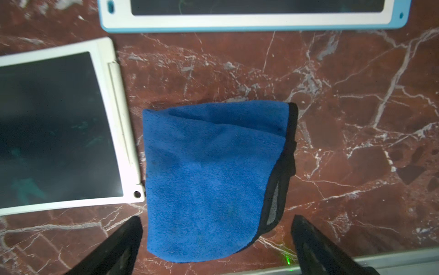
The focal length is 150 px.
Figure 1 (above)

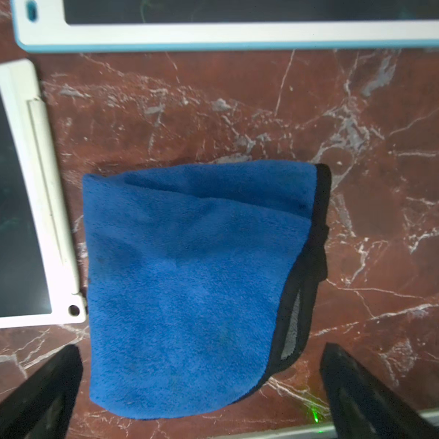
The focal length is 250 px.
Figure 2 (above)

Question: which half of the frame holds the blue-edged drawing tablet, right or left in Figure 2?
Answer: left

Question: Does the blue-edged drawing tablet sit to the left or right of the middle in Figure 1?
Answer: left

